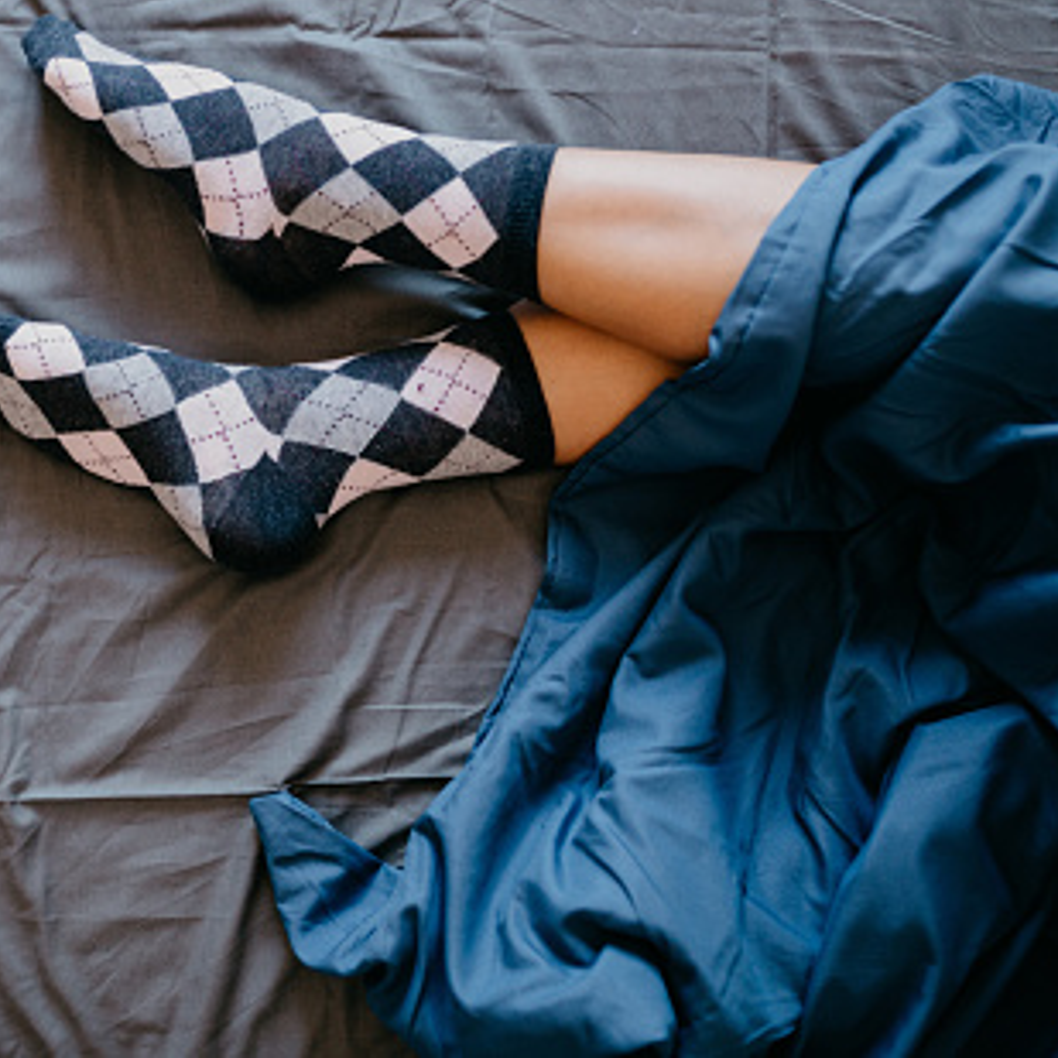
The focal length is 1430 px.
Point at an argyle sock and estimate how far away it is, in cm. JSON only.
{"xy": [265, 422], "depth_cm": 89.3}
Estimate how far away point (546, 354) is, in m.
0.882
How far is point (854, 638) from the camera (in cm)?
79.1
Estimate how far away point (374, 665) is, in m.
0.869
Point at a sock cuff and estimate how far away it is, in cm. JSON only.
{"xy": [525, 220], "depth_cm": 84.9}
